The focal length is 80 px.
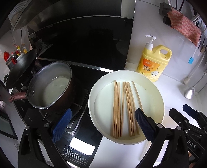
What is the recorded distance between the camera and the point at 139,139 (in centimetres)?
19.2

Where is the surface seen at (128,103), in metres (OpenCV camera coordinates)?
(0.097, 0.068, 0.298)

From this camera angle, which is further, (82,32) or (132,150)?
(82,32)

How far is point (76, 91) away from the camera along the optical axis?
0.285m

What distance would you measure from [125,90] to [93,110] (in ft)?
0.519

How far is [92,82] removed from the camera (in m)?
0.389

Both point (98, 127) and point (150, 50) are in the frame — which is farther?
point (150, 50)

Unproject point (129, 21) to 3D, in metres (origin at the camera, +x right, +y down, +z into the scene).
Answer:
(0.092, -0.233, 0.203)

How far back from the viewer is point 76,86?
0.313m

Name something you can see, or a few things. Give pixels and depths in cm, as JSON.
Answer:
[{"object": "metal saucepan", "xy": [50, 84], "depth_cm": 30.6}, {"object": "black stove", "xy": [82, 72], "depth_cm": 43.4}, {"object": "white round basin", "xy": [156, 93], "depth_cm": 28.1}]

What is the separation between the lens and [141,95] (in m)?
0.324

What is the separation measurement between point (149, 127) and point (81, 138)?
0.266m

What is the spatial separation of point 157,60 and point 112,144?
38.5 centimetres

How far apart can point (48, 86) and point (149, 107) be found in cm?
45.4

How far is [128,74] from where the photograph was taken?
13.38 inches

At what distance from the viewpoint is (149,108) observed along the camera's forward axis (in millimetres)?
286

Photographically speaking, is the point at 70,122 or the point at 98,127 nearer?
the point at 98,127

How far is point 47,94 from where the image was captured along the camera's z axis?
10.94 inches
